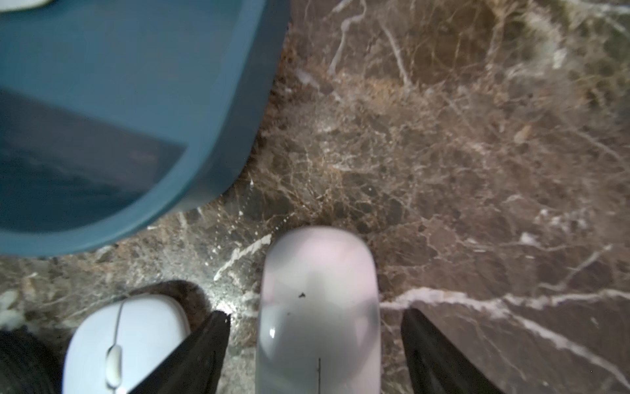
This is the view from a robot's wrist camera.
Query: From this vantage point, how far off is the pale mouse near column 320, row 307? No need to be exact.
Result: About 98 mm.
Query: Work out how far point column 417, row 15 is from the camera's viewpoint. No need to be exact.
Result: About 129 mm.
Query: For this image, is point column 152, row 341 less than 41 mm away from the camera?
Result: Nope.
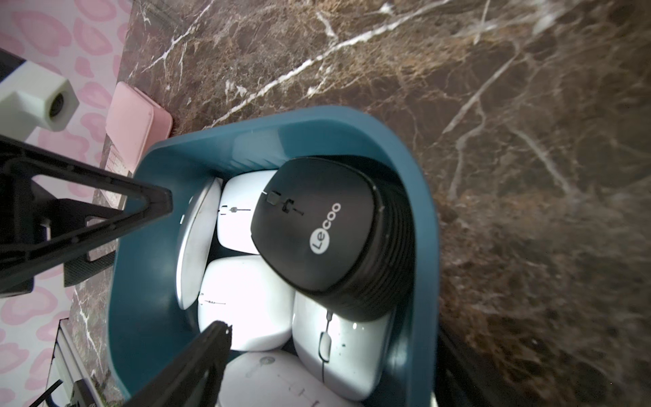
Query: From this vantage point, how far off is point column 442, row 352? No need to be exact.
Result: About 80 mm.
Query: Work out how far the pale mice near column 246, row 302 is from the camera's viewpoint. No need to be exact.
Result: About 148 mm.
Query: For this image, is the black mouse near column 309, row 226 less than 200 mm away from the camera?
Result: Yep.
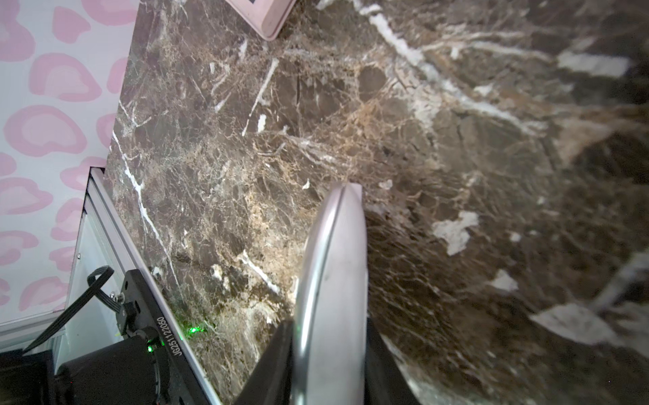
Query: From this vantage point, how far off is the silver-grey mouse near column 331, row 273? No need to be exact.
Result: About 71 mm.
Query: Work out how far point column 466, row 31 is from the camera's viewpoint. No need to be exact.
Result: About 97 mm.
Query: For this image, is point column 391, row 66 less than 80 mm away from the camera?
Result: Nope.
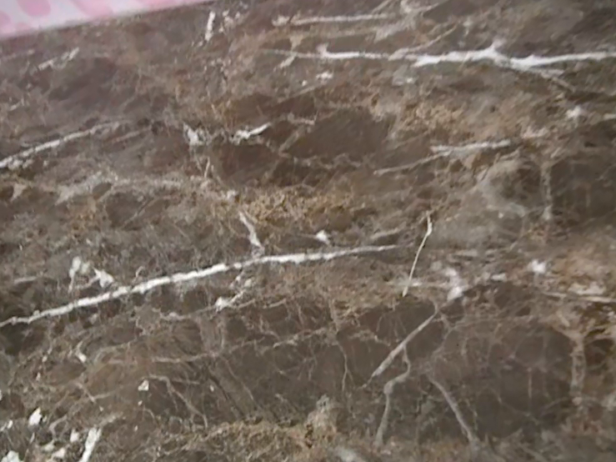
Query: From this vantage point, how far off is point column 596, row 229? No need to be exact.
Result: About 290 mm.
Query: Work out how far point column 122, row 229 is from the camera's viewpoint. No need to be exact.
Result: About 403 mm.
Query: For this image, is point column 100, row 137 less than 1100 mm away from the camera?
Result: Yep.
